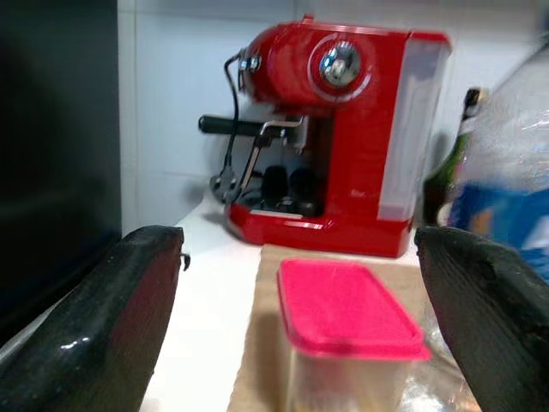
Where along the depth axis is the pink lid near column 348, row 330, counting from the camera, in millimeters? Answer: 151 mm.
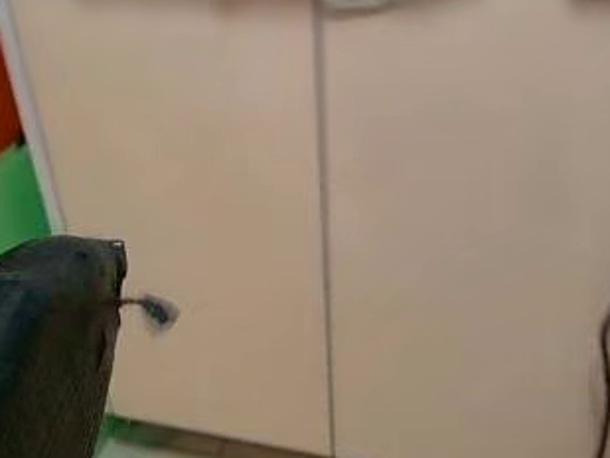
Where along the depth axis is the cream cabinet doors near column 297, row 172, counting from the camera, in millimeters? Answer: 735 mm.
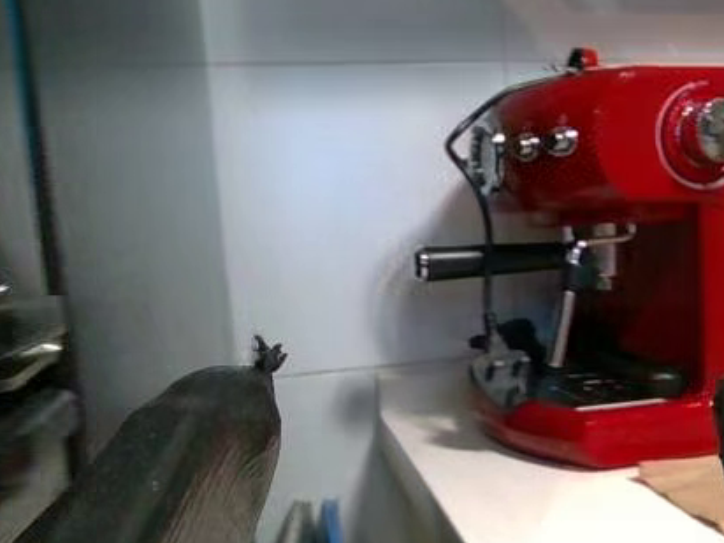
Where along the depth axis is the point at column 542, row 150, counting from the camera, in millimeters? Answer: 500 mm.
